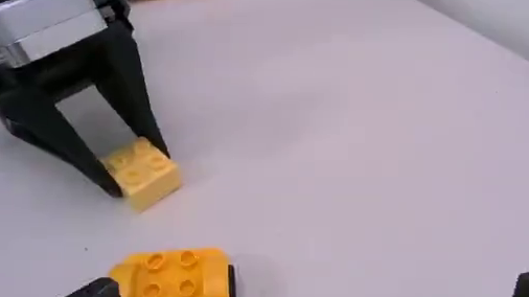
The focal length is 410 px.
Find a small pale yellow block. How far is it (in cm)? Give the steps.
Location: (145, 175)
Opposite edges: (128, 146), (162, 198)
Size in the image = √((162 - 128)² + (198 - 146)²) = 62 px
Real size ≈ 3.9 cm
Depth = focal length · real size / size in the image = 410 · 3.9 / 62 = 25.8 cm
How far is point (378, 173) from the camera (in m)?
0.29
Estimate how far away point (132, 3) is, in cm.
42.9
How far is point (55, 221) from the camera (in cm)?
24.0
